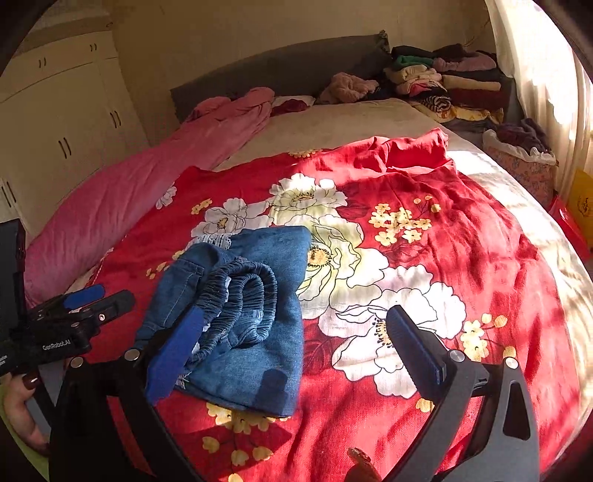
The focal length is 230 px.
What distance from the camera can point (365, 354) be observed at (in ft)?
0.582

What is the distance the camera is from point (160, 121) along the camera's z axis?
2123 millimetres

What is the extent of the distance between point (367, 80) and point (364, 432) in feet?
6.260

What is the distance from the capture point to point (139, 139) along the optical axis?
2.198 meters

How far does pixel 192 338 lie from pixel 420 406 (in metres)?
0.178

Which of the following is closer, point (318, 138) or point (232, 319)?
point (232, 319)

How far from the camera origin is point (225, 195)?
451 millimetres

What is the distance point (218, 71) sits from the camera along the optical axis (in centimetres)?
163.1

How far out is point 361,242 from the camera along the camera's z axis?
29.5 cm

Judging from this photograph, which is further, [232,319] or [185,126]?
[185,126]

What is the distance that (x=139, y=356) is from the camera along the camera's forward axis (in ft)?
0.207

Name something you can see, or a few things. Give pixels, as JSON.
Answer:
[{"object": "laundry basket", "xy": [526, 159]}]

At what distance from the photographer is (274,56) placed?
1502 mm

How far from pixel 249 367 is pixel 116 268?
431 mm

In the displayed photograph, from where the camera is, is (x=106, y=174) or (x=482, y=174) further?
(x=106, y=174)

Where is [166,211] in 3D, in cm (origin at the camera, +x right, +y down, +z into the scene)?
(-34.6, -8.8, 54.2)

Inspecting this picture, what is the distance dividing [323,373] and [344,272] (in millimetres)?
120

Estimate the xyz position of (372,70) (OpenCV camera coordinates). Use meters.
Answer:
(0.651, -1.449, 1.410)
